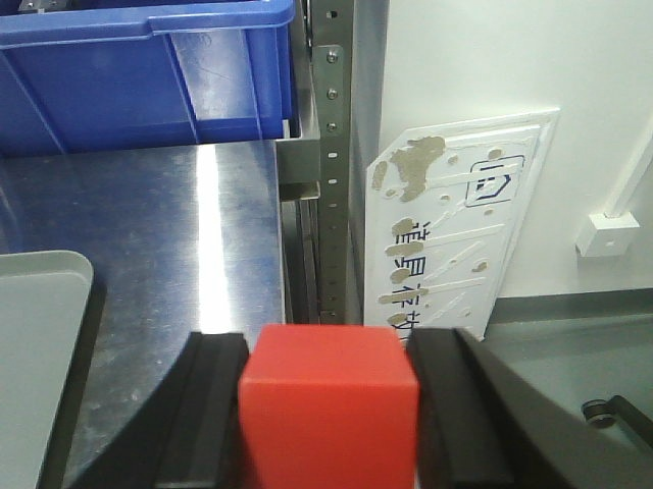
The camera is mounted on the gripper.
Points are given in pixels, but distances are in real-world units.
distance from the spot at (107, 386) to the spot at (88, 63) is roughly 27 centimetres
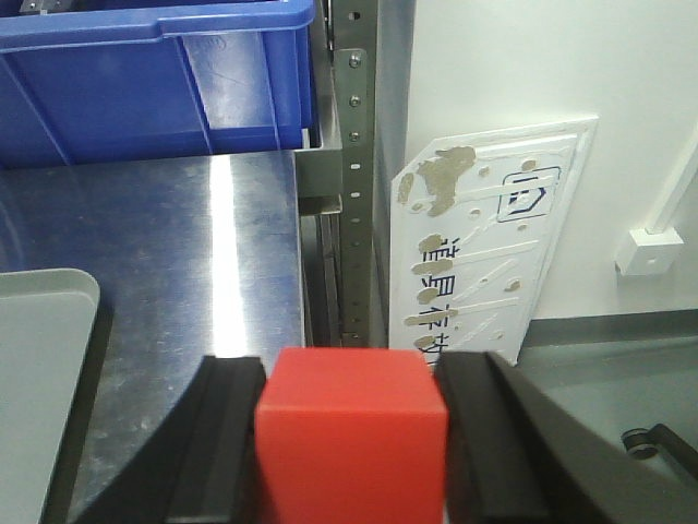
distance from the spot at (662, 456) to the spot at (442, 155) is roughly 79 centimetres
